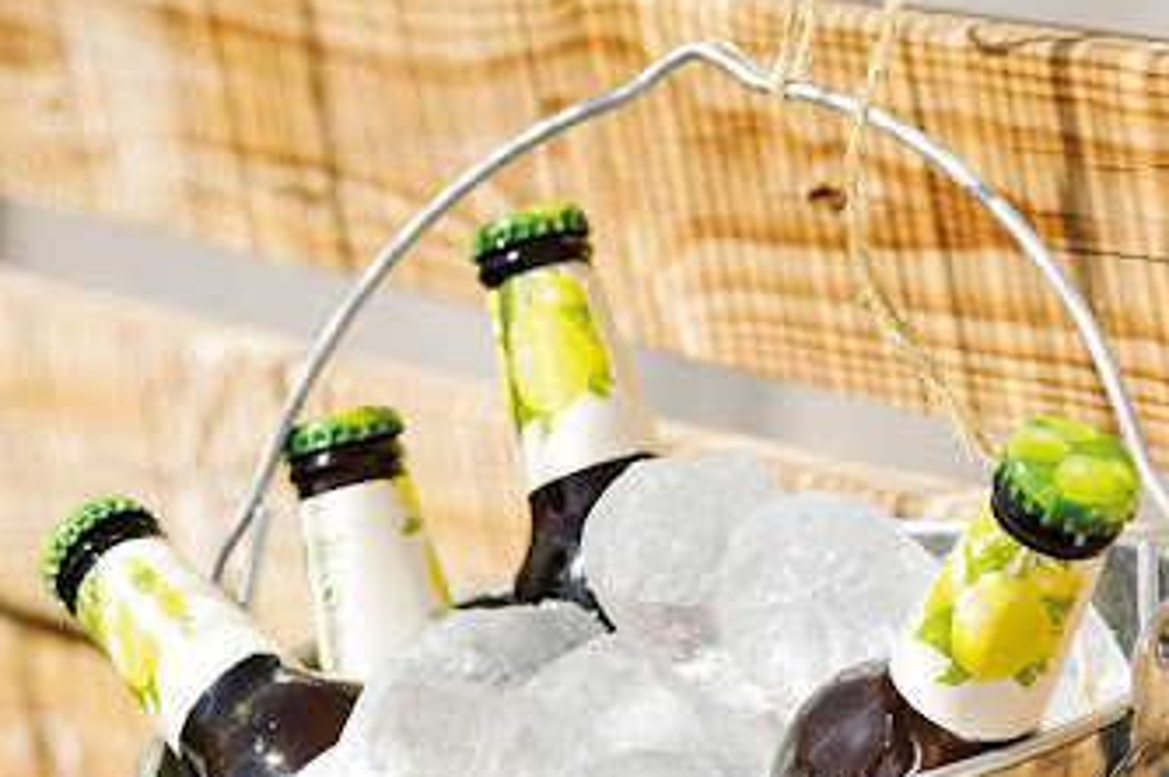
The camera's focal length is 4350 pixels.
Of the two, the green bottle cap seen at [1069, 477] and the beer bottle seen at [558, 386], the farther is the beer bottle.
